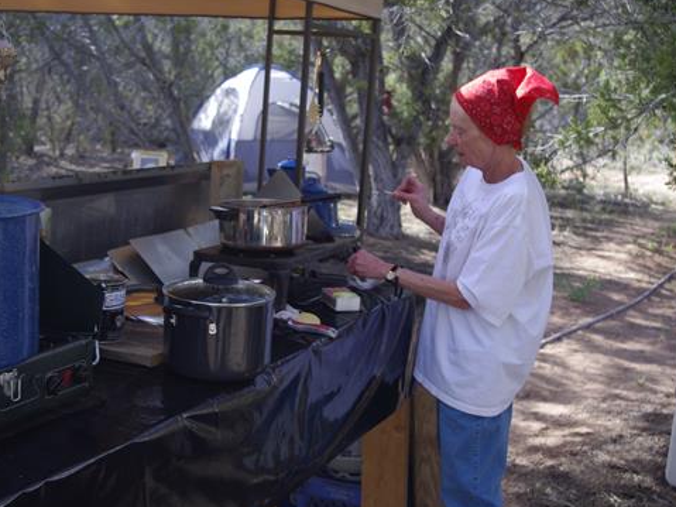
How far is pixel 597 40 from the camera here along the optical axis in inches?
410

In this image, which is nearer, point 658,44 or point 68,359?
point 68,359

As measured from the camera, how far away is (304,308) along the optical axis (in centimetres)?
309

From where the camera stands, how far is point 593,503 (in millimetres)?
4339

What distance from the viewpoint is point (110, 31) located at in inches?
496

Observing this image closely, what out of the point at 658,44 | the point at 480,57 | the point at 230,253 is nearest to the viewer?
the point at 230,253

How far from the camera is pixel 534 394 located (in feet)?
19.7

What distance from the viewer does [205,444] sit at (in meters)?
2.06

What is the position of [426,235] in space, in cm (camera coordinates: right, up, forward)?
(113, 23, 1183)

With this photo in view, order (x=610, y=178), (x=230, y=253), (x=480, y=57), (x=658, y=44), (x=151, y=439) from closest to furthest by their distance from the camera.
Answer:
(x=151, y=439)
(x=230, y=253)
(x=658, y=44)
(x=480, y=57)
(x=610, y=178)

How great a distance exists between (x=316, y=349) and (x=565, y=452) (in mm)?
2756

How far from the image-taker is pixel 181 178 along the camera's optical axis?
158 inches

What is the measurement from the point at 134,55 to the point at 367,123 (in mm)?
7556

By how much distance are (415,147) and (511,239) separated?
9.01 metres

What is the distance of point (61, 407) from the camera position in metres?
1.96

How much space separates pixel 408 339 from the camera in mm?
3444

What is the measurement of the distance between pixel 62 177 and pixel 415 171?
10096mm

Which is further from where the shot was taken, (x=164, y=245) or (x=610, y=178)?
(x=610, y=178)

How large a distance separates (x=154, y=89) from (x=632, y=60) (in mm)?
9534

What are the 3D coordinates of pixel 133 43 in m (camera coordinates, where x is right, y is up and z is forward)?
(-3.14, 3.23, 14.07)

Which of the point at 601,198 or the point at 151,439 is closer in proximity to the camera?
the point at 151,439

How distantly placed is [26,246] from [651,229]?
13295 millimetres

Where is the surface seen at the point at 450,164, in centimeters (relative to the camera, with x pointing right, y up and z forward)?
(160, 126, 1324)
